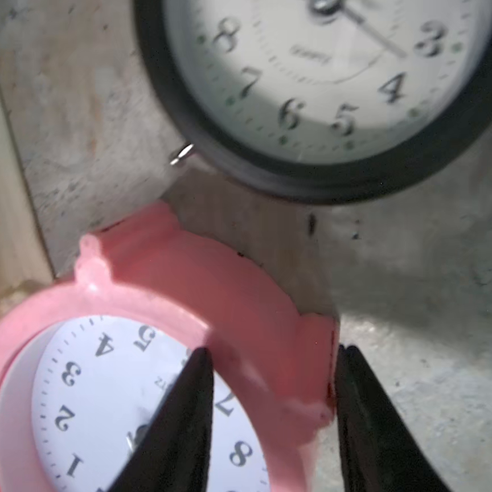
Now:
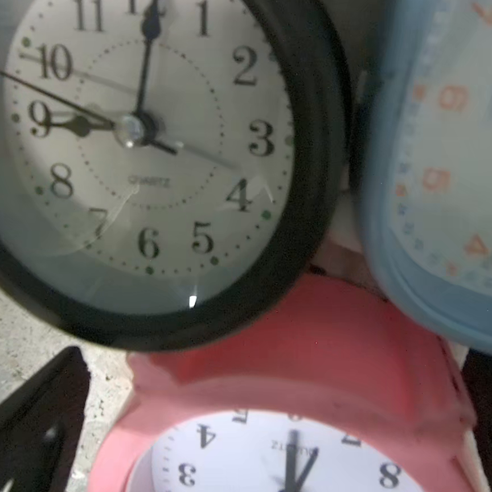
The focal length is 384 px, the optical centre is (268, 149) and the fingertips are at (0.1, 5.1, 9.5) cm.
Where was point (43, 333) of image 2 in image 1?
[138, 183]
